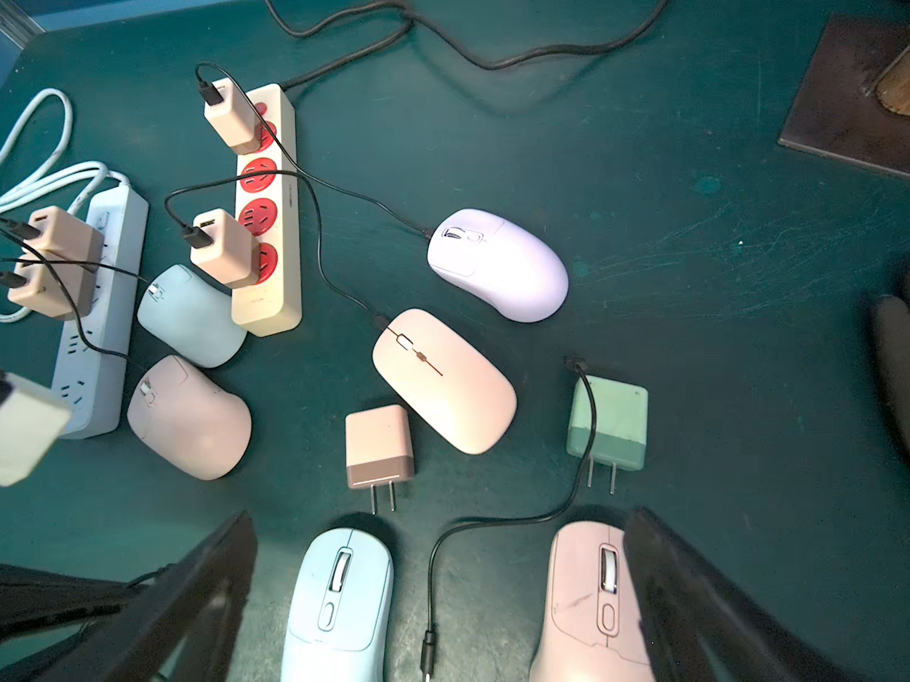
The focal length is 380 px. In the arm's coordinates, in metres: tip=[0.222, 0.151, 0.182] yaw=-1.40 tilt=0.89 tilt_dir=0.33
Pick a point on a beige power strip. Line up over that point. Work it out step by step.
Beige power strip: pixel (266, 308)
Spot straight below the gripper: (483, 522)
Gap right in the image ≈ -0.166 m
Gap up in the image ≈ 0.144 m
Image right, in the arm's axes = (cos(yaw), sin(yaw)) = (cos(-1.40), sin(-1.40)) = (0.170, -0.985)
Image up, in the arm's axes = (-sin(yaw), cos(yaw)) = (0.985, 0.170)
Move = gap right * image right + gap up * image up = -0.166 * (0.170, -0.985) + 0.144 * (0.985, 0.170) = (0.114, 0.188) m
Goal = tip + move = (0.222, 0.151) + (0.114, 0.188) = (0.336, 0.339) m
Distance to move = sqrt(0.114^2 + 0.188^2) = 0.220 m
Already lined up (within 0.02 m)? 0.220 >= 0.02, so no
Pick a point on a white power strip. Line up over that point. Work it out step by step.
White power strip: pixel (87, 377)
Spot straight below the gripper: (483, 522)
Gap right in the image ≈ -0.326 m
Gap up in the image ≈ 0.098 m
Image right, in the arm's axes = (cos(yaw), sin(yaw)) = (cos(-1.40), sin(-1.40)) = (0.170, -0.985)
Image up, in the arm's axes = (-sin(yaw), cos(yaw)) = (0.985, 0.170)
Move = gap right * image right + gap up * image up = -0.326 * (0.170, -0.985) + 0.098 * (0.985, 0.170) = (0.041, 0.338) m
Goal = tip + move = (0.222, 0.151) + (0.041, 0.338) = (0.263, 0.489) m
Distance to move = sqrt(0.041^2 + 0.338^2) = 0.340 m
Already lined up (within 0.02 m)? 0.340 >= 0.02, so no
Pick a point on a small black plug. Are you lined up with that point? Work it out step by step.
Small black plug: pixel (209, 91)
Spot straight below the gripper: (483, 522)
Gap right in the image ≈ -0.213 m
Gap up in the image ≈ 0.311 m
Image right, in the arm's axes = (cos(yaw), sin(yaw)) = (cos(-1.40), sin(-1.40)) = (0.170, -0.985)
Image up, in the arm's axes = (-sin(yaw), cos(yaw)) = (0.985, 0.170)
Move = gap right * image right + gap up * image up = -0.213 * (0.170, -0.985) + 0.311 * (0.985, 0.170) = (0.270, 0.263) m
Goal = tip + move = (0.222, 0.151) + (0.270, 0.263) = (0.492, 0.414) m
Distance to move = sqrt(0.270^2 + 0.263^2) = 0.377 m
Lined up (within 0.02 m)? 0.377 >= 0.02, so no
